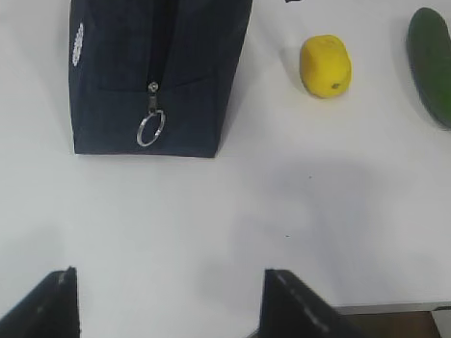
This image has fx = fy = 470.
(1) Would nudging the cucumber rightward in the camera's view give it more room from the lemon?
Solution: Yes
(2) If the photo were mistakenly rotated 180 degrees and then flipped left-to-right, which side of centre would the cucumber be on, left or right?
Solution: Right
(3) The lemon gets reached by a sideways scan starting at the image centre if the scan goes which way, left or right?
Solution: Right
(4) Which side edge, left or right, could the bag at pixel (157,31) reach with the shorter sideways trip?
Solution: Left
